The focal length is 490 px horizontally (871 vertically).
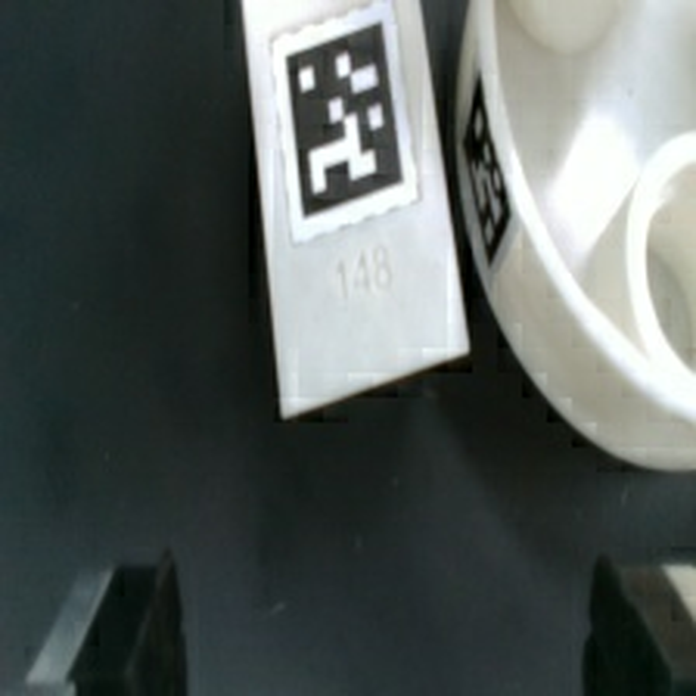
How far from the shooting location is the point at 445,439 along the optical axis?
4.79 inches

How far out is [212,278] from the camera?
12.9cm

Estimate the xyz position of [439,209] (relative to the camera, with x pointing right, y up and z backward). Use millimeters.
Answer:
(17, 14, -94)

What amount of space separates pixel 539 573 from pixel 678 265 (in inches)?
2.03

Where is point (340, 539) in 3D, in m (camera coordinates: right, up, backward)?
(-0.003, -0.027, -0.119)

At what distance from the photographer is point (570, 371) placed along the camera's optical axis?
0.106m

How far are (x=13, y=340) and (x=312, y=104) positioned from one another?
90 mm

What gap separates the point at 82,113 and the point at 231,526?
0.254 feet

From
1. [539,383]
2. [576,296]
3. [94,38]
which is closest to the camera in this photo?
[576,296]

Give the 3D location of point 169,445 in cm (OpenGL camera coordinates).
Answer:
(-4.6, -1.5, -12.4)

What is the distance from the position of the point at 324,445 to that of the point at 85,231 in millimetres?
72

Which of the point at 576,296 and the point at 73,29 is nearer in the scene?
the point at 576,296

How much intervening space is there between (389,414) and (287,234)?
4.2 cm

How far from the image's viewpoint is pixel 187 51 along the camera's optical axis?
0.452 ft

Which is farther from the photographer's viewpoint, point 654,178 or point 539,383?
point 539,383

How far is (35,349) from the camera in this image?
128 millimetres

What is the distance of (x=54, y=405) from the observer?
126 mm

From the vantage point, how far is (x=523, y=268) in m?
0.103

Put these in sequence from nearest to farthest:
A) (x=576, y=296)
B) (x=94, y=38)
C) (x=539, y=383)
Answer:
1. (x=576, y=296)
2. (x=539, y=383)
3. (x=94, y=38)

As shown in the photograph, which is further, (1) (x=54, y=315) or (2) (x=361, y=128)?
(1) (x=54, y=315)

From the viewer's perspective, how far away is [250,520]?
0.121 m

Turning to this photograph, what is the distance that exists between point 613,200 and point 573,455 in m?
0.036

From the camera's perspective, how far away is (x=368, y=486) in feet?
0.396
